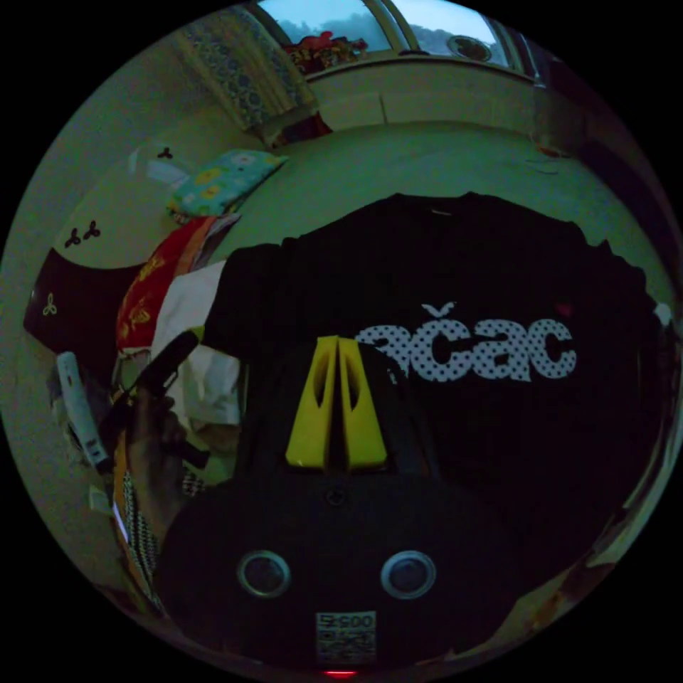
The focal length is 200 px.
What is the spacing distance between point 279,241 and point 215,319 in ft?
1.140

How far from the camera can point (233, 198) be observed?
91.2 centimetres

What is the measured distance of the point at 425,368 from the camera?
333mm

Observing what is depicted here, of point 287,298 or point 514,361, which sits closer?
point 514,361

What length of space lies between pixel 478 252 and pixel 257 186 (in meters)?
1.437

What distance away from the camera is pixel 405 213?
0.443 m

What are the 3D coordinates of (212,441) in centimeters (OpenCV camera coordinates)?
(-35.2, 24.8, 43.2)

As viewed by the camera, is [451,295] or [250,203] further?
[250,203]

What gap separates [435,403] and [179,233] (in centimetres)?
145.1

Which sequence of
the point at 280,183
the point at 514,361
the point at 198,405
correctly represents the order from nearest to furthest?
the point at 514,361
the point at 198,405
the point at 280,183

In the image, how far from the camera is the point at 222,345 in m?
0.431

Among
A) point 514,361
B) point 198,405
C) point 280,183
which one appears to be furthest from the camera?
point 280,183

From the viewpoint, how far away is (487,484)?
230 mm

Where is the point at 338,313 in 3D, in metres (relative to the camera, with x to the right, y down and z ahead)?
(-0.013, -0.074, 0.421)

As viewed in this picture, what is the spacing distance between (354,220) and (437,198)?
25.2cm

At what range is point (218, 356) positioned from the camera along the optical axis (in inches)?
16.81

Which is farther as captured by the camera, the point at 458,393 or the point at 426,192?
the point at 426,192

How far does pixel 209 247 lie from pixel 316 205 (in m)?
0.610

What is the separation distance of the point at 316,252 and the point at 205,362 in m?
0.396

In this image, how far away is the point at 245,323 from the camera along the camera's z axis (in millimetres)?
441

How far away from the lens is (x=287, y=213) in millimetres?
689

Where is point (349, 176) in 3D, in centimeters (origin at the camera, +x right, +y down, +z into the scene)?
(2.3, -72.3, 66.4)

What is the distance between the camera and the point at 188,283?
1.690ft
